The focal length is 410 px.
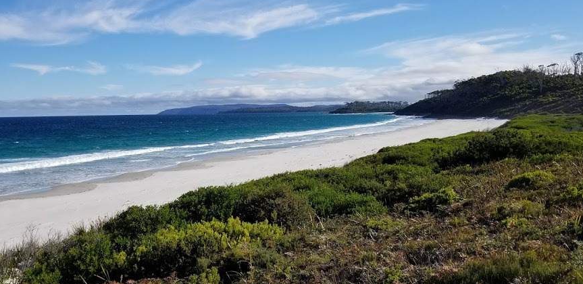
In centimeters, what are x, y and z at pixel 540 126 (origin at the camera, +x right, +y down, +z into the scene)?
(1396, -89, 2333)

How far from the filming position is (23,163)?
2856 cm

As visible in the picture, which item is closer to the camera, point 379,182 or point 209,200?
point 209,200

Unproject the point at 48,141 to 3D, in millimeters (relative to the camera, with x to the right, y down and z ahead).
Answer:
(-29944, -35, 49263)

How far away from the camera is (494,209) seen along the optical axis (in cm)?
642

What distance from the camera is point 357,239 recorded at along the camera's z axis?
5904 millimetres

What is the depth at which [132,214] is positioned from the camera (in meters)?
7.37

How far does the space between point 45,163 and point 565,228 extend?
31.6 metres

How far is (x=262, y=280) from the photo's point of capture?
4627 mm

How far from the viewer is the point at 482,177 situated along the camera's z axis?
373 inches

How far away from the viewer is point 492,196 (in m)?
7.50

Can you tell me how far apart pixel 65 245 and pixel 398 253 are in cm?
570

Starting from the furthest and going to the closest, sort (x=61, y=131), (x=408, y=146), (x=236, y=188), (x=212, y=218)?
(x=61, y=131) → (x=408, y=146) → (x=236, y=188) → (x=212, y=218)

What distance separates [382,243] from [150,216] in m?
4.13

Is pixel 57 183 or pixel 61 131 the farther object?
pixel 61 131

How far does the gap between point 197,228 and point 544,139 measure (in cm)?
1147

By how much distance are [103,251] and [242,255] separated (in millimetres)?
2004

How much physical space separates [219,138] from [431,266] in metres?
49.2

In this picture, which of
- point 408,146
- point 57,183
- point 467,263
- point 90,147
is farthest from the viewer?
point 90,147

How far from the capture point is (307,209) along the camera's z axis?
750 centimetres

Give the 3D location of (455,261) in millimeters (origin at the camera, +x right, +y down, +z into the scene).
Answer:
(1775, 1292, 4466)

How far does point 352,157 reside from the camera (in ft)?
82.3
